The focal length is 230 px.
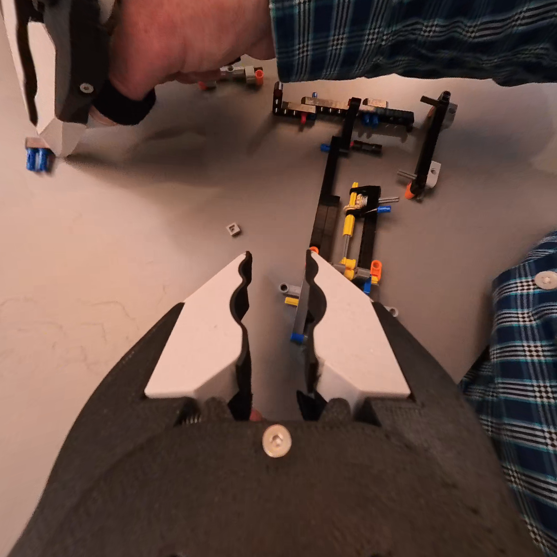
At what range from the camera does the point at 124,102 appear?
0.469 feet

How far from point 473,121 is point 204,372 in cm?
30.9

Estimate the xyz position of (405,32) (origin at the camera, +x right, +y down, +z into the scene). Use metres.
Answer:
(0.070, -0.136, 0.129)

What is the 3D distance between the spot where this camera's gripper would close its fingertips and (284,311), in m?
0.04

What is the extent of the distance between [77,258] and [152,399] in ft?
0.54

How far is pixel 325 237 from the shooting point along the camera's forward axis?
0.586ft

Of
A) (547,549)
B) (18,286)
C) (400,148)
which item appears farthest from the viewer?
(400,148)

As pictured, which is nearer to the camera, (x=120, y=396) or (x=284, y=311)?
(x=120, y=396)

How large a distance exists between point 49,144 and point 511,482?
36.7 cm

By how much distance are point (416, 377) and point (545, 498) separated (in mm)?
138

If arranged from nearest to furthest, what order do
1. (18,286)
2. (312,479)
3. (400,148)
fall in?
1. (312,479)
2. (18,286)
3. (400,148)

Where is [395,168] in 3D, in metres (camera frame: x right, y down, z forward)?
(0.102, -0.096, 0.204)

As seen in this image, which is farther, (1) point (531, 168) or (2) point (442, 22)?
(1) point (531, 168)

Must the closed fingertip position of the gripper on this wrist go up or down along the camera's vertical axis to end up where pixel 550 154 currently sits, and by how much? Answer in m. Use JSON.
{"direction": "up", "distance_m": 0.100}

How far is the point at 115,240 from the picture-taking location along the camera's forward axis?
175 millimetres

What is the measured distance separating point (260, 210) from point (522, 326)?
0.19 metres

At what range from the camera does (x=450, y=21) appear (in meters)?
0.12

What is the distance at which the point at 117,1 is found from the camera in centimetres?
10.5

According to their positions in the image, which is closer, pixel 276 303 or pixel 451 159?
pixel 276 303

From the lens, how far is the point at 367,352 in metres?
0.07

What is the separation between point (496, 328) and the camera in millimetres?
153

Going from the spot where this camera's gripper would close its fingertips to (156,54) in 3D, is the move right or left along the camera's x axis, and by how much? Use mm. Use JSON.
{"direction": "left", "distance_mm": 63}

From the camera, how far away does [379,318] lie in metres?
0.09

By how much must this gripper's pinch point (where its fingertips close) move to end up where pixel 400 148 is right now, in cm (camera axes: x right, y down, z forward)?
(10.9, -10.0, 5.7)

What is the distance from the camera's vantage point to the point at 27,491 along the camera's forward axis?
5.52 inches

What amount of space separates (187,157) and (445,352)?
253mm

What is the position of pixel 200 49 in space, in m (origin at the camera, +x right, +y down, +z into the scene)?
(-0.042, -0.123, 0.126)
